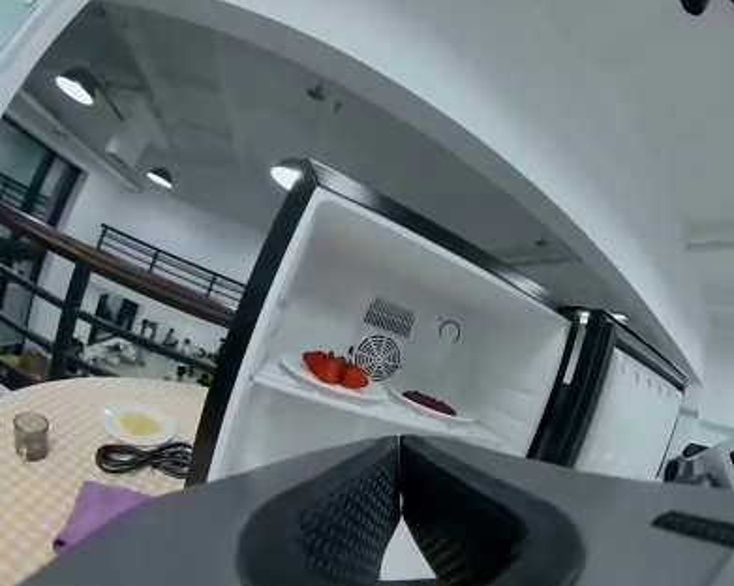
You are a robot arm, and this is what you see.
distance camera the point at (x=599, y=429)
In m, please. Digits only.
0.284

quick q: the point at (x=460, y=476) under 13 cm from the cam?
yes

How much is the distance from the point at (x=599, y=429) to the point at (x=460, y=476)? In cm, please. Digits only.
38.3

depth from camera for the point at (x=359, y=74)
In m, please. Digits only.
1.012

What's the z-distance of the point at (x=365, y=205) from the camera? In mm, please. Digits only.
241

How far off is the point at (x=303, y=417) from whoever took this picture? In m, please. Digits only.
0.414

